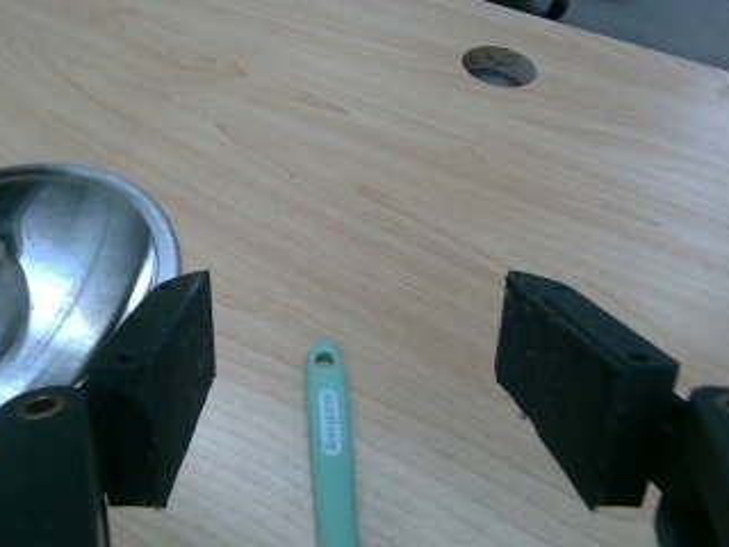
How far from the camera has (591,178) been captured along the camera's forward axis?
0.930 ft

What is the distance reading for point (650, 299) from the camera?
9.38 inches

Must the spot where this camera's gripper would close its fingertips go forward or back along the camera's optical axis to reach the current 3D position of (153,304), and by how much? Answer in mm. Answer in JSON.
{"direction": "back", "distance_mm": 28}

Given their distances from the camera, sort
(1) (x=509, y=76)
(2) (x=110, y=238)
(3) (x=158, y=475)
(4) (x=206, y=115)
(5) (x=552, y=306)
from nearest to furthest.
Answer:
(3) (x=158, y=475), (5) (x=552, y=306), (2) (x=110, y=238), (4) (x=206, y=115), (1) (x=509, y=76)

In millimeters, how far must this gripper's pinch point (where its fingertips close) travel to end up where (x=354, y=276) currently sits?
111

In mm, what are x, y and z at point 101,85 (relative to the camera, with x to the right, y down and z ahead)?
(-158, -113, 282)

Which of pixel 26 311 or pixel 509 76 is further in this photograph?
pixel 509 76

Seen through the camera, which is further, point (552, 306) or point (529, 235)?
point (529, 235)

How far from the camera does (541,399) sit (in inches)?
3.64

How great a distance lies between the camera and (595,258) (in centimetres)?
24.9

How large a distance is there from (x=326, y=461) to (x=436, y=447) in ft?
0.14

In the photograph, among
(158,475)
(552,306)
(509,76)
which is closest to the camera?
(158,475)

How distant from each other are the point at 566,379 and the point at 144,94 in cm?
28.5

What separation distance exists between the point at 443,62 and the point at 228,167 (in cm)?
17.1

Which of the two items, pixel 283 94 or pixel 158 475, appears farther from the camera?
pixel 283 94

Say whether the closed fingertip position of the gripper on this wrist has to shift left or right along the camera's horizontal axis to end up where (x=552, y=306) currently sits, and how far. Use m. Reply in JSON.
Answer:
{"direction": "right", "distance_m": 0.035}

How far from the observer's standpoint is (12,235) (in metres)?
0.21

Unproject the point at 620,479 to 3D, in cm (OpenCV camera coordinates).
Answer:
(3.8, 3.1, 7.8)

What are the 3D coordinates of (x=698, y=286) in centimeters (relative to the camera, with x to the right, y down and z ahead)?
(15.5, 0.6, 24.7)

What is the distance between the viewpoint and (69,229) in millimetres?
216

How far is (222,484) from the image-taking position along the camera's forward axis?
16.5cm

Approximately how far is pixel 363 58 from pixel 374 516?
0.914ft

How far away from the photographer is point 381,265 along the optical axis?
0.23 m

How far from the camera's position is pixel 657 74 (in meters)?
0.36

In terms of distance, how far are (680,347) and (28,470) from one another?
9.60 inches

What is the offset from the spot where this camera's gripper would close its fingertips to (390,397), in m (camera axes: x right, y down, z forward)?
(0.012, 0.041, 0.080)

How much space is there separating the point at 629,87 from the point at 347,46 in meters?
0.19
